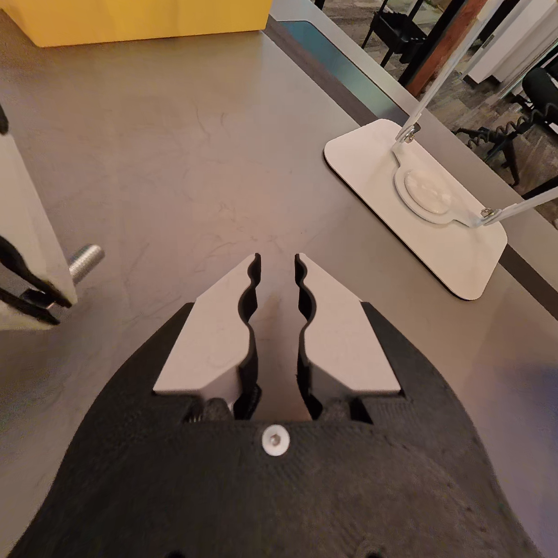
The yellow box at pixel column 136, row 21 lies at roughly 22 cm from the camera.
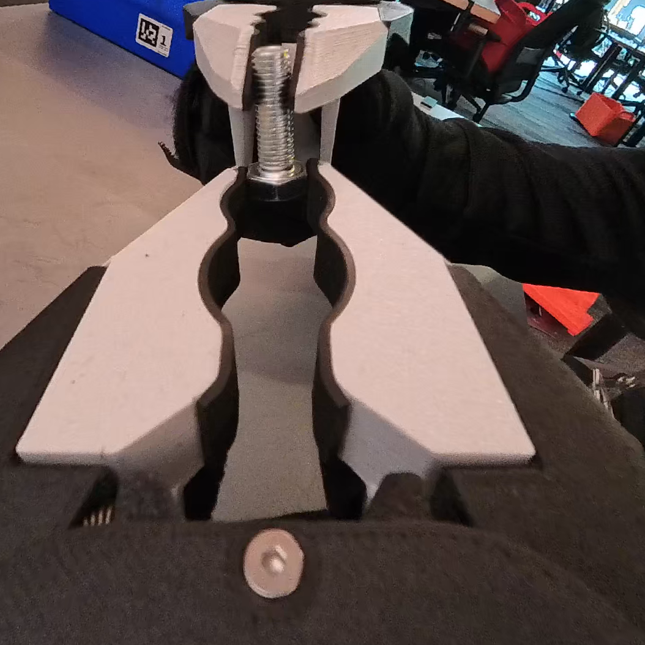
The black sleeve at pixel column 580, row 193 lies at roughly 33 cm from the camera.
